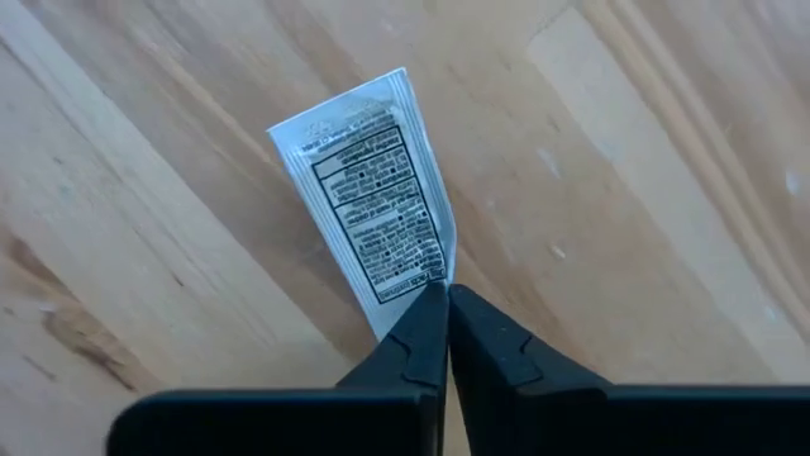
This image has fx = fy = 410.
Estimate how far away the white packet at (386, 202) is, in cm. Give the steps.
Real size: about 3.2 cm
Edge pixels: (323, 234), (440, 176)
Size in pixels = sqrt((440 - 323)^2 + (234 - 176)^2) = 131 px
Depth = focal length * real size / size in pixels = 410 * 3.2 / 131 = 10.0 cm
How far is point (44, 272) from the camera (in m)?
0.12
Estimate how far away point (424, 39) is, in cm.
11.4
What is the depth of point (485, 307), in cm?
8.9
